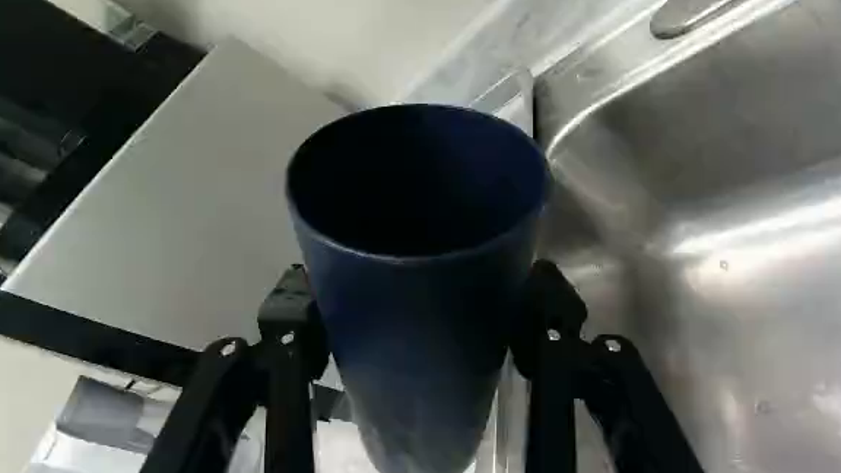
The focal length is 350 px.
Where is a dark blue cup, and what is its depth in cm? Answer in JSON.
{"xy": [419, 200], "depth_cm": 16.9}
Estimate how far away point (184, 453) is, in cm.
8.8
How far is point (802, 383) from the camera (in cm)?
26.7
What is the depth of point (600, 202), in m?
0.378
